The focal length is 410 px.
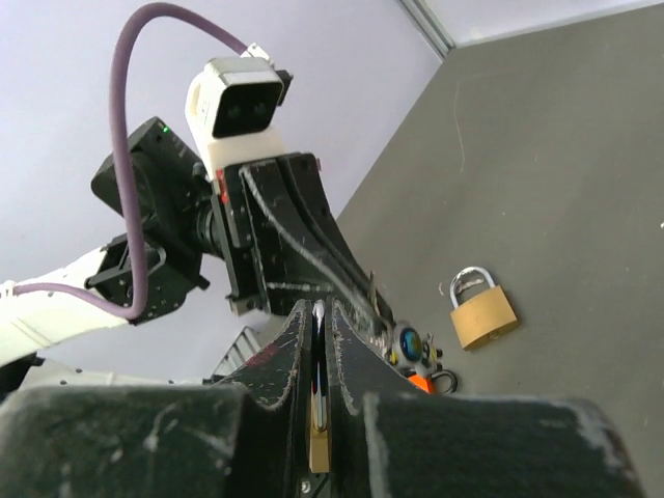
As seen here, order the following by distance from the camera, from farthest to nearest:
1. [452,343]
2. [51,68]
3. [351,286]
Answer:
[51,68], [452,343], [351,286]

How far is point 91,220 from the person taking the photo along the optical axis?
2.173 ft

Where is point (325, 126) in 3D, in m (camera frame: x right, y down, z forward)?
(-0.013, -0.249, 0.801)

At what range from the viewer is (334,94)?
0.794 meters

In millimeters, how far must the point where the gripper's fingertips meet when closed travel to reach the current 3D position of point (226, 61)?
161

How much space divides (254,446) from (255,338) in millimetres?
796

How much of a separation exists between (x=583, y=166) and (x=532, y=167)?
64 mm

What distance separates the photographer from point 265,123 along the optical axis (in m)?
0.258

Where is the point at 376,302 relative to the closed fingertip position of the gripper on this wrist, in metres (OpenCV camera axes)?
(0.028, 0.007, 0.072)

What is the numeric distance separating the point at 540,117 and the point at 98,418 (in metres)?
0.635

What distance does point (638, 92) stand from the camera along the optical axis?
464 millimetres

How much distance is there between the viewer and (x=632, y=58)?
1.620 ft

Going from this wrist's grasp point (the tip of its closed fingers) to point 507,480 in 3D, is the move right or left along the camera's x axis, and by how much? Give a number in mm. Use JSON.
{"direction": "right", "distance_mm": 17}

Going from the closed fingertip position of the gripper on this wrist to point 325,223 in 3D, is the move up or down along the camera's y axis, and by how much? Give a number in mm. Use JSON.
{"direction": "up", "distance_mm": 38}

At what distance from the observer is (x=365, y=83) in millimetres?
817

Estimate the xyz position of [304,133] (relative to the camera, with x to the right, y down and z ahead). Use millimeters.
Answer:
(-53, -231, 786)

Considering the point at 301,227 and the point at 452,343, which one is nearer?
the point at 301,227

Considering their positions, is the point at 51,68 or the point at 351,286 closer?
the point at 351,286

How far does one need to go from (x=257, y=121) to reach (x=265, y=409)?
236mm

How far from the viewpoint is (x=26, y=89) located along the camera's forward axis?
0.582m

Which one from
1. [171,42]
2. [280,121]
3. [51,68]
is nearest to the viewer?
[51,68]

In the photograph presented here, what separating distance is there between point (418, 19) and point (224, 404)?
3.090ft

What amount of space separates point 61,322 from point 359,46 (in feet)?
2.306

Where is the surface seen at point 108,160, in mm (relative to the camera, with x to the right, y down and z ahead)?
(-157, -65, 284)

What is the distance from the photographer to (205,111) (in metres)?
0.235

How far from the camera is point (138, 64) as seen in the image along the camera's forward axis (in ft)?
2.084

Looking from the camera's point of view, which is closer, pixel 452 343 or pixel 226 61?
pixel 226 61
